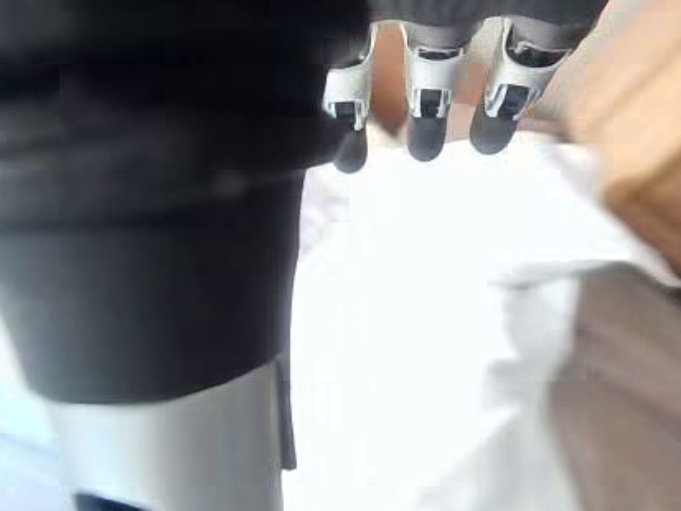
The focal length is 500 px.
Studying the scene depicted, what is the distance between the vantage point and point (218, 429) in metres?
0.06

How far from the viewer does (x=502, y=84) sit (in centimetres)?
14.3

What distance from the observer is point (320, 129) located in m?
0.06

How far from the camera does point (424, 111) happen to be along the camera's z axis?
0.17 meters

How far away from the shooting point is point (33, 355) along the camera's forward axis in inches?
2.36

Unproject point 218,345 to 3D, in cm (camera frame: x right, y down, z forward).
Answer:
(-1.4, 1.1, 6.0)

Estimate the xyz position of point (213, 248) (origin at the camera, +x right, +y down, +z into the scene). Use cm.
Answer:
(-1.4, -0.1, 5.6)

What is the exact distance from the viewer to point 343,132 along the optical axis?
0.07m

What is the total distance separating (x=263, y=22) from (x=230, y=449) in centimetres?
4.9

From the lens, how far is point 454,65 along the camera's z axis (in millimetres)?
149

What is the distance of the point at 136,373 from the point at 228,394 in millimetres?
11

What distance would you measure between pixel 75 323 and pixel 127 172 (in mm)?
19

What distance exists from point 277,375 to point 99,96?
0.130 ft

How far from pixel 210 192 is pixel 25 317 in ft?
0.09

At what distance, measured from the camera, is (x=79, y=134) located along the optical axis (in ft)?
0.16

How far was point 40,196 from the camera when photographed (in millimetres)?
50

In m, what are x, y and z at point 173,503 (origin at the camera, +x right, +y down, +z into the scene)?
(-0.020, 0.031, 0.062)
